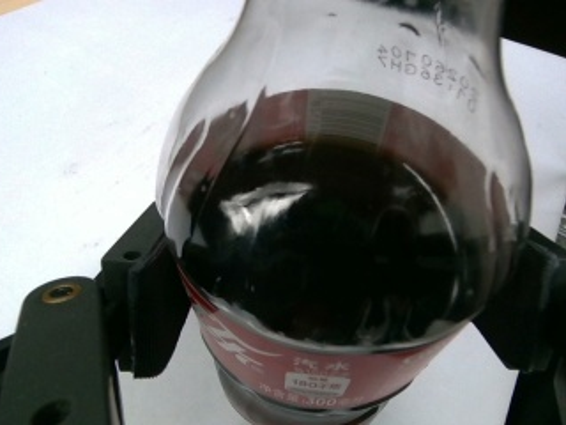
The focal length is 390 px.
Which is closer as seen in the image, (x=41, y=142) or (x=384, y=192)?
(x=384, y=192)

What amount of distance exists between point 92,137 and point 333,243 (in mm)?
262

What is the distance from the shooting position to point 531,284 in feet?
0.252

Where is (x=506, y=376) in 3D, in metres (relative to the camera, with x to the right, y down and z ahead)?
(0.109, 0.080, 0.183)

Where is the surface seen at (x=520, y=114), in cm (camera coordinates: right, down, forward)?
(19.8, -8.2, 31.2)

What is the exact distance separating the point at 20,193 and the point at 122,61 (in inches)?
6.06

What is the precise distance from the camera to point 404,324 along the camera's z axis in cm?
6.4

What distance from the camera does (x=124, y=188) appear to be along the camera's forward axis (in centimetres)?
24.6

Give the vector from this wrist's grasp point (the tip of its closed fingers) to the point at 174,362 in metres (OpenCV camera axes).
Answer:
(-0.064, 0.069, 0.070)

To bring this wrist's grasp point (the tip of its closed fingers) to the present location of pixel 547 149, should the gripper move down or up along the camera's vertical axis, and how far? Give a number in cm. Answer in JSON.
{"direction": "up", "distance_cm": 5.0}

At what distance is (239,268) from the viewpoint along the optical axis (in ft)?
0.211

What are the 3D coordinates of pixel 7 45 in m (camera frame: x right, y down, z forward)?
(-0.241, -0.146, 0.340)

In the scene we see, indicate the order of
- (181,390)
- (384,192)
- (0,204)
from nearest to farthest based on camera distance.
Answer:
(384,192)
(181,390)
(0,204)

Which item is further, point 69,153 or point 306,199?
point 69,153

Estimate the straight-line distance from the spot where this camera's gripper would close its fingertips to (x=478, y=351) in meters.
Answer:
0.136

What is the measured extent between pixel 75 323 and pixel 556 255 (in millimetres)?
89

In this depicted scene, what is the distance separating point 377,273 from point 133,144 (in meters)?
0.248

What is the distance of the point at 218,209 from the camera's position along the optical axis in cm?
6.6

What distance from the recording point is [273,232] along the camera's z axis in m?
0.062

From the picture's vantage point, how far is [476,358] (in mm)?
188

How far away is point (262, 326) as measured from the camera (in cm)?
6.5

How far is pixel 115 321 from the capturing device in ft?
0.250

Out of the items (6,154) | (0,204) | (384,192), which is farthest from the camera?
(6,154)

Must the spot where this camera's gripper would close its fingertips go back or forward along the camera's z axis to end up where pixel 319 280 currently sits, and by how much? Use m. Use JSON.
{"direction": "back", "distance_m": 0.049}

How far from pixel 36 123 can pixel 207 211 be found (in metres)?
0.277

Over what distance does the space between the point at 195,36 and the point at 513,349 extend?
0.370 metres

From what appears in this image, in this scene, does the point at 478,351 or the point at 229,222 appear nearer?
the point at 229,222
